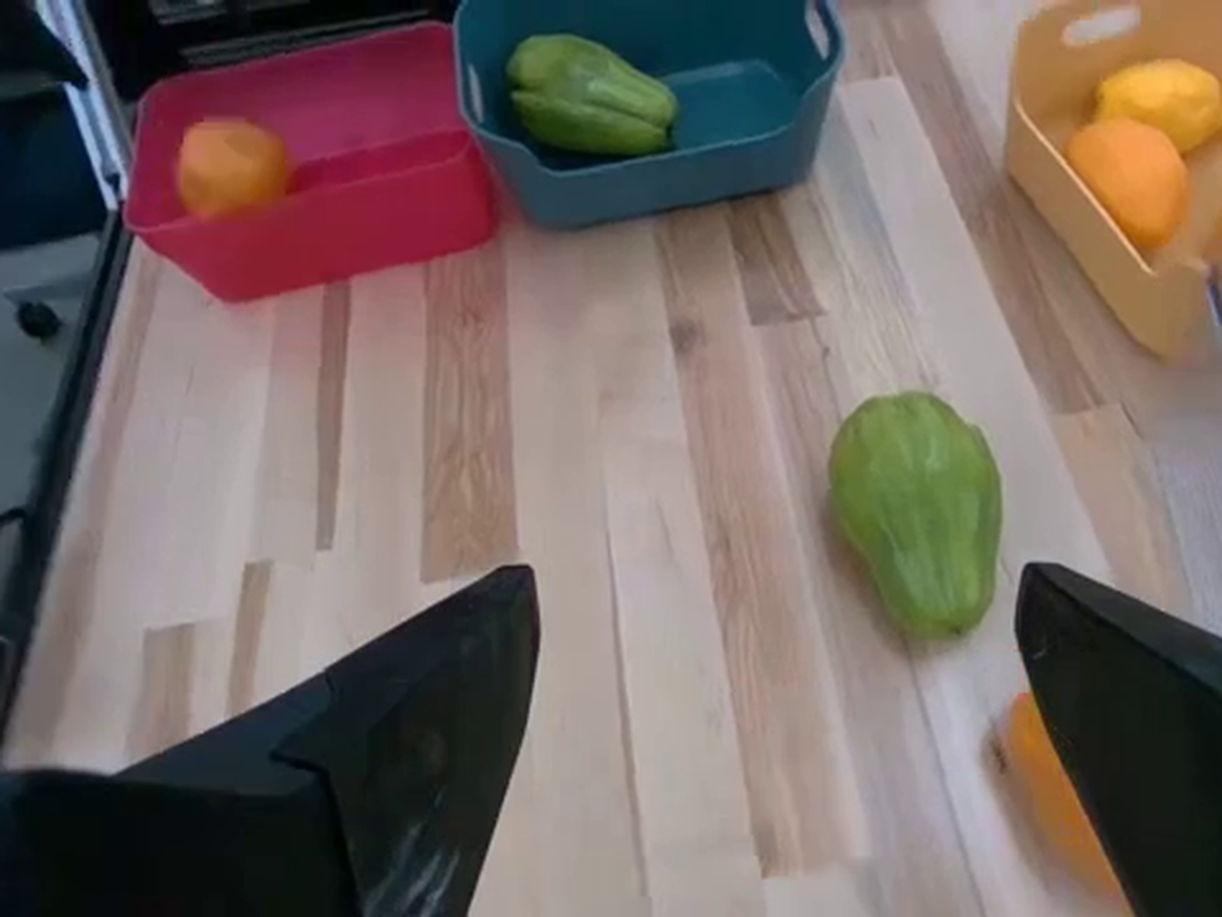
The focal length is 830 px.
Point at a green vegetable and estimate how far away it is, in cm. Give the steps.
Pixel: (915, 487)
Endpoints: (916, 393), (916, 635)
Span in the image = 635 - 393 = 242 px
Real span ≈ 10.0 cm
Depth = focal length × real span / span in the image = 830 × 10.0 / 242 = 34.3 cm
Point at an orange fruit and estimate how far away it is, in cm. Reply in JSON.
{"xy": [230, 154], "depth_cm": 44.6}
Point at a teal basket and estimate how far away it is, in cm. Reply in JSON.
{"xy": [747, 54], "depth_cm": 52.6}
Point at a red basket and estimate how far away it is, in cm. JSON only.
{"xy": [390, 202], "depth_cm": 44.1}
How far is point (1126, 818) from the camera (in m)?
0.084
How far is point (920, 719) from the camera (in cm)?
34.0
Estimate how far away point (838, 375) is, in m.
0.425
